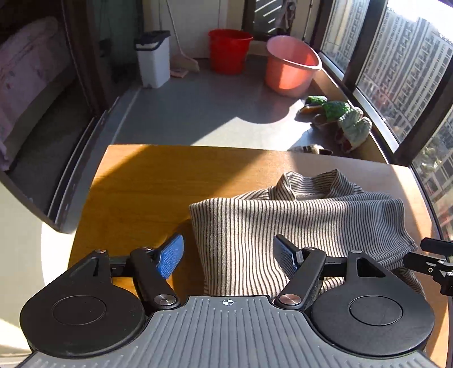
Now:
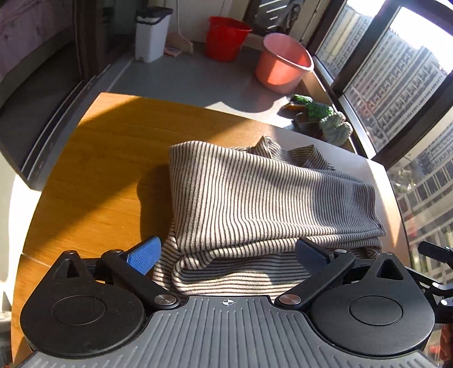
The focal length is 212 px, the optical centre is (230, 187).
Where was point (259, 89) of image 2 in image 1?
[272, 97]
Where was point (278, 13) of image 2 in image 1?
[275, 14]
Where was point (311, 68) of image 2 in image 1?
[319, 66]
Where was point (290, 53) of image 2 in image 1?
[295, 55]
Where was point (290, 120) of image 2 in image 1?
[309, 124]
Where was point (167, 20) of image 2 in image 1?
[167, 42]
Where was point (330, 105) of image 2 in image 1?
[346, 101]
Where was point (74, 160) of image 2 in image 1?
[96, 224]
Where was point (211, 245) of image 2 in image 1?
hidden
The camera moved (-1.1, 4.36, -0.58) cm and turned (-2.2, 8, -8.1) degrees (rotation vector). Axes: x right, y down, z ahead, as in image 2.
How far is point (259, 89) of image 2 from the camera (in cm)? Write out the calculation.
Match in image 1: (272, 97)
Lens distortion: too large to triangulate
Depth ≈ 133.3 cm
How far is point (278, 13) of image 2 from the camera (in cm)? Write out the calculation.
Match in image 1: (275, 14)
Lens distortion: too large to triangulate
Depth ≈ 131.2 cm
